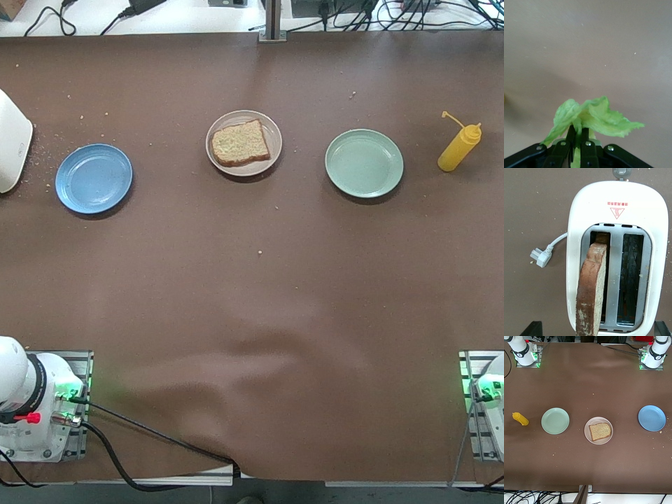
<question>Find the distance between the spot at x=616, y=171 and the white toaster near x=616, y=263. Round it.</question>
<answer>12 cm.</answer>
<question>Find the distance between the spot at x=611, y=264 and the spot at x=634, y=205. Round it.</question>
<answer>8 cm.</answer>
<question>Find the distance between the spot at x=562, y=263 and the spot at x=668, y=172. Round it.</question>
<answer>29 cm.</answer>
<question>Find the distance between the spot at x=511, y=311 and the spot at x=654, y=294. Round it.</question>
<answer>37 cm.</answer>
<question>Less than 50 cm from the camera: is that where the white toaster near x=616, y=263 is? Write 1 for yes and 0 for no.</question>
<answer>1</answer>
